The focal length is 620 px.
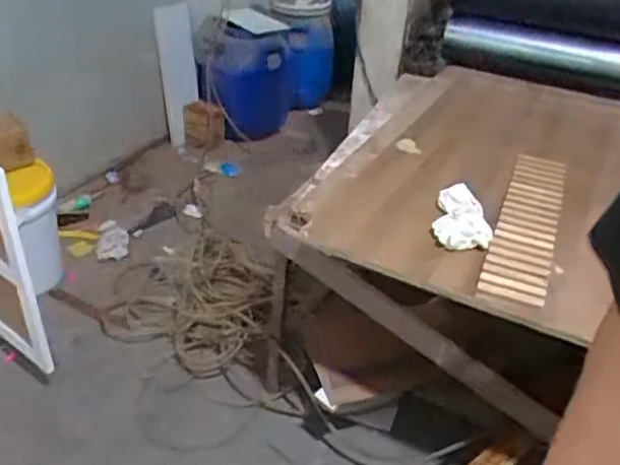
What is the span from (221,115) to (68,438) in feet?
4.255

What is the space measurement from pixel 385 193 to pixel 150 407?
2.890 ft

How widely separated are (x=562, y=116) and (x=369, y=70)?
59.7 centimetres

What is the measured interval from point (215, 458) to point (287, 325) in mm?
379

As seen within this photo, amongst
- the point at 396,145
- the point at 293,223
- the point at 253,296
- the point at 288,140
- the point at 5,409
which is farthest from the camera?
the point at 288,140

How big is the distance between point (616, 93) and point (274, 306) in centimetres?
106.2

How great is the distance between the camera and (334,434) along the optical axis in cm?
160.1

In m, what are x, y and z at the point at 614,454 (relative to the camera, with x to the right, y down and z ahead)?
(0.187, 0.137, 0.379)

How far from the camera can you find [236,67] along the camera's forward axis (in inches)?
82.21

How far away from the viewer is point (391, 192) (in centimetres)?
137.4

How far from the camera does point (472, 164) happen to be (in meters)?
1.565

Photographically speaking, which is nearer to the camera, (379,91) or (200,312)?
(200,312)

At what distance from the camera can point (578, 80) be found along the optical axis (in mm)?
1685

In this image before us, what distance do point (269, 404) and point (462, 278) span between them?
2.661 ft

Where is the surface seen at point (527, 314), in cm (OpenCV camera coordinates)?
(35.9, 13.5, 102.0)

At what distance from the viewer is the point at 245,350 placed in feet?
5.721

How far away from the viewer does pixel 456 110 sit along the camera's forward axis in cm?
167.3

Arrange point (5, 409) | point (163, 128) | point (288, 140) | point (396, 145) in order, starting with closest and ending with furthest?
point (396, 145) < point (5, 409) < point (163, 128) < point (288, 140)

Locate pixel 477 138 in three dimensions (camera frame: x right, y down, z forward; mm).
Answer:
(443, -249, 1634)

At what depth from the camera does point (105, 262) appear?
84.13 inches

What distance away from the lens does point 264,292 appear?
2.110 m

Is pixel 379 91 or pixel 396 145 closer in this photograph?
pixel 396 145

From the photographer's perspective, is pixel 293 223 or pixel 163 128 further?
pixel 163 128
